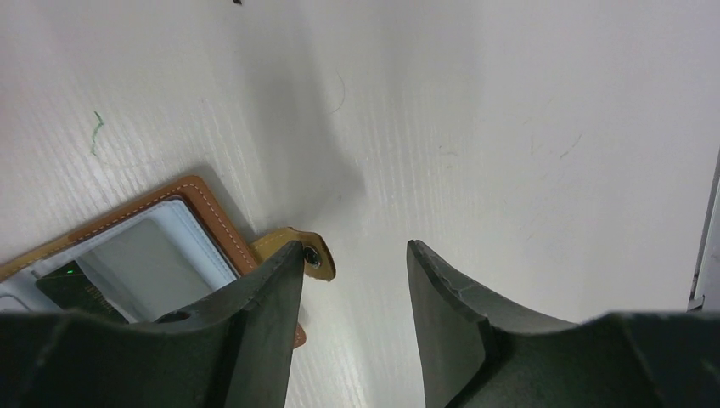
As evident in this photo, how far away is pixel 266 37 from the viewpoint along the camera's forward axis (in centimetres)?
15.1

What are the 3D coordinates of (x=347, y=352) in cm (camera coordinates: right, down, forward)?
(-0.6, 8.6, 21.6)

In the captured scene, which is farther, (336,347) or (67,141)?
(336,347)

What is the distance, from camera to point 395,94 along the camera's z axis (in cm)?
17.5

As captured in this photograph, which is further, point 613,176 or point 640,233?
point 640,233

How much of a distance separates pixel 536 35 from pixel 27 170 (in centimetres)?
23.6

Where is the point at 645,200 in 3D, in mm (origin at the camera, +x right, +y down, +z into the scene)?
(197, -4, 249)

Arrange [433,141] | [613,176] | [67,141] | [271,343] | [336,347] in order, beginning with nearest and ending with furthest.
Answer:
1. [271,343]
2. [67,141]
3. [433,141]
4. [336,347]
5. [613,176]

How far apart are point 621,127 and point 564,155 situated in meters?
0.043

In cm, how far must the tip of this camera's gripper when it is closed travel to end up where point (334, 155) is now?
4.9

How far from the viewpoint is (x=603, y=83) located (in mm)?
209

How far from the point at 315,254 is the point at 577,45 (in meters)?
0.177

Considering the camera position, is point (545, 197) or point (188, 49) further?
point (545, 197)

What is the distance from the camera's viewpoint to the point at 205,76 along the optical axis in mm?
149

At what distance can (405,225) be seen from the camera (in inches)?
7.85

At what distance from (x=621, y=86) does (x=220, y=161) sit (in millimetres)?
227

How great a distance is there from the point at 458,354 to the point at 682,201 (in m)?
0.286

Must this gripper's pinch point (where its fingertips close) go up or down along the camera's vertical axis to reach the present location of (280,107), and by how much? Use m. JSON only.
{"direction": "up", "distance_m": 0.060}

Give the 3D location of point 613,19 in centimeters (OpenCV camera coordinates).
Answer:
(13.8, -10.1, 19.7)

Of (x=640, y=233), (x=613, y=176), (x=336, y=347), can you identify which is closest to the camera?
(x=336, y=347)

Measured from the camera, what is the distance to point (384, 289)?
20.9 centimetres

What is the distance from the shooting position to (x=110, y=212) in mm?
155

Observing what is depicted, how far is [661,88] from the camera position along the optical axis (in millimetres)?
223

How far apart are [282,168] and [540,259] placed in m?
0.176

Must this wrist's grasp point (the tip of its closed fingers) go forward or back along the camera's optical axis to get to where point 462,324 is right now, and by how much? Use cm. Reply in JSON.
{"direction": "back", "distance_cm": 7.8}

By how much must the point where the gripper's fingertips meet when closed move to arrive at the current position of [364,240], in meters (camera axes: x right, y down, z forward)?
(0.005, 0.002, 0.046)

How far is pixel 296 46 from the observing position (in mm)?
156
